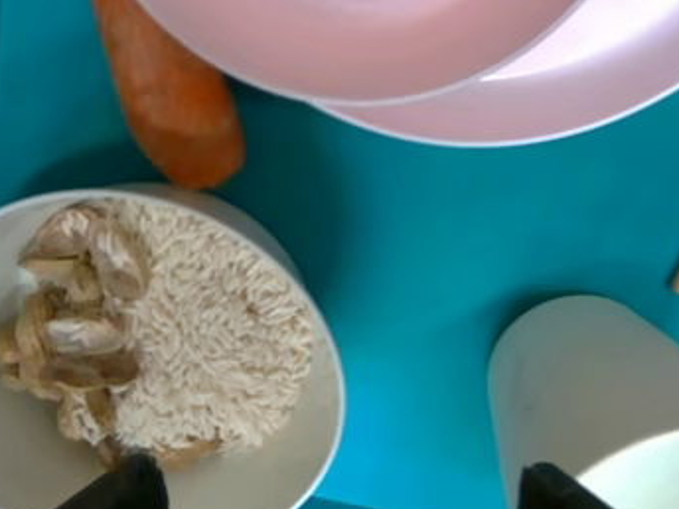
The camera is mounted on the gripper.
Q1. I need to know which of point (320, 73) and point (107, 133) is farther from the camera.
A: point (107, 133) B: point (320, 73)
A1. A

Q2. How far is point (243, 113) from where the picture was taken?
A: 5in B: 8in
A2. B

Q3. how far apart point (297, 494) and point (243, 113)
A: 9in B: 4in
A3. B

Q4. Of point (431, 498) and point (283, 480), which lies nearer to the camera?
A: point (283, 480) B: point (431, 498)
A4. A

